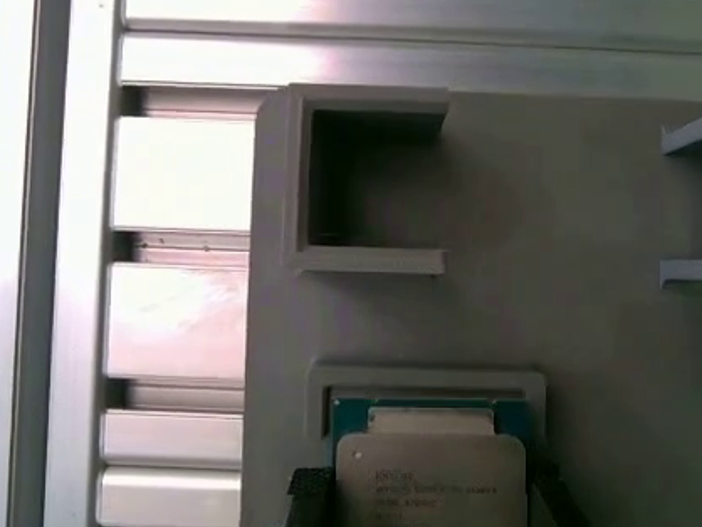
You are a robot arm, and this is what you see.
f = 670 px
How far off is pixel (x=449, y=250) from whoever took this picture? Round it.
7 in.
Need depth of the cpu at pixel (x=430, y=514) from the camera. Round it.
6 in.
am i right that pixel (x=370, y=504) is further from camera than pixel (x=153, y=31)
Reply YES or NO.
NO.
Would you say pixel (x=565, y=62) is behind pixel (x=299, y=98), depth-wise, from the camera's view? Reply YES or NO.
YES.
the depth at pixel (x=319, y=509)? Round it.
5 in.
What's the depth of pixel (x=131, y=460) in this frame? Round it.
7 in.
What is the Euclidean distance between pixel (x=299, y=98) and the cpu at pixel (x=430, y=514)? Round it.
4 in.
